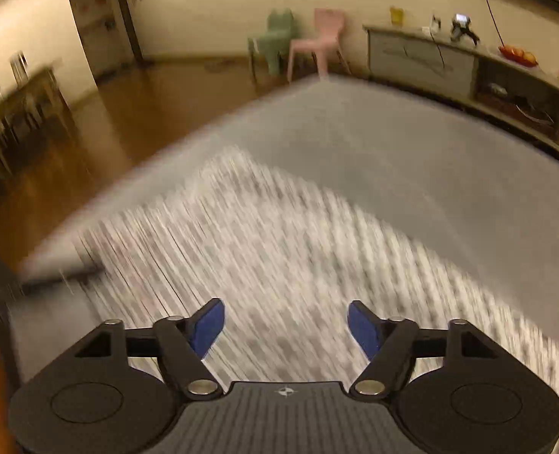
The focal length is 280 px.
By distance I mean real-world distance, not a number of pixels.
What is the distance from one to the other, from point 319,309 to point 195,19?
327.9 cm

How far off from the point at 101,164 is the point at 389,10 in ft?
6.701

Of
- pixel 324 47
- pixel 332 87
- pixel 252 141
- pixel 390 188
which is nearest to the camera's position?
pixel 390 188

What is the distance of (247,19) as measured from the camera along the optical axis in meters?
1.998

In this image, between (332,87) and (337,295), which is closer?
(337,295)

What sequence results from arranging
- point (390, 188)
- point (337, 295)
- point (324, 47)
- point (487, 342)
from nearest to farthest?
point (487, 342), point (337, 295), point (390, 188), point (324, 47)

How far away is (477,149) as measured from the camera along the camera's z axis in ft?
1.159

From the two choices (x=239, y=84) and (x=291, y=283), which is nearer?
(x=291, y=283)

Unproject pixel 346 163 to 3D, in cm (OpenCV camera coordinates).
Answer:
(8.9, -8.5, 36.2)

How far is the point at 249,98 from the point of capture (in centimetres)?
172.5

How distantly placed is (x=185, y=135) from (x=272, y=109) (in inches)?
48.42

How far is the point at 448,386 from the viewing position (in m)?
0.050

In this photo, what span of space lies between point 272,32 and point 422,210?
213.1cm

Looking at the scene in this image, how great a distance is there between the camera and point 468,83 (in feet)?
3.320

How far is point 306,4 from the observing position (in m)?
1.593

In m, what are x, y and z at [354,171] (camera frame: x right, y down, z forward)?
(0.095, -0.072, 0.350)

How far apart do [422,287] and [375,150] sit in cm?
21.6

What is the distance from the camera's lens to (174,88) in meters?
2.195

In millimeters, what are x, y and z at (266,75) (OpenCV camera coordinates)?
(-114, -1187, 1993)

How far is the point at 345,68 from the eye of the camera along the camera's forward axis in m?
1.760

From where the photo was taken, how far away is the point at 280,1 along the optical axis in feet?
5.555

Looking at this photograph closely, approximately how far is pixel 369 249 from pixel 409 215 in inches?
2.67

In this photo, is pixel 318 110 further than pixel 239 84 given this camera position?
No
